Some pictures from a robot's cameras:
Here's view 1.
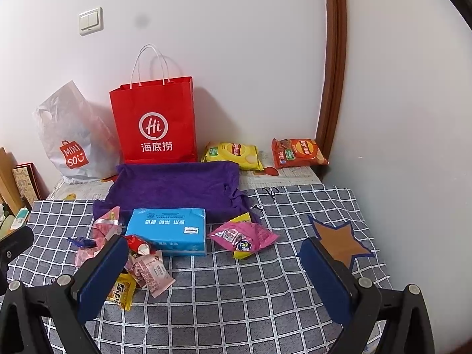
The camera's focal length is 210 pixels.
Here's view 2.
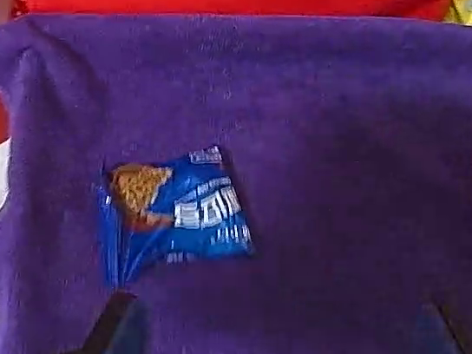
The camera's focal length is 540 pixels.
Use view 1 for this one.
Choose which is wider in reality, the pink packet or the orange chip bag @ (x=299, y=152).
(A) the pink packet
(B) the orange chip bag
B
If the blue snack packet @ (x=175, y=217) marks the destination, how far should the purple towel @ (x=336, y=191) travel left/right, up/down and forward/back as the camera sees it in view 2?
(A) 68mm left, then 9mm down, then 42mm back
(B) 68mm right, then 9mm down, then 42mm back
A
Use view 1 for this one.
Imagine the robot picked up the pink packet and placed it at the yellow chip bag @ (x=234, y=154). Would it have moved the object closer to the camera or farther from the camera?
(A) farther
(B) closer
A
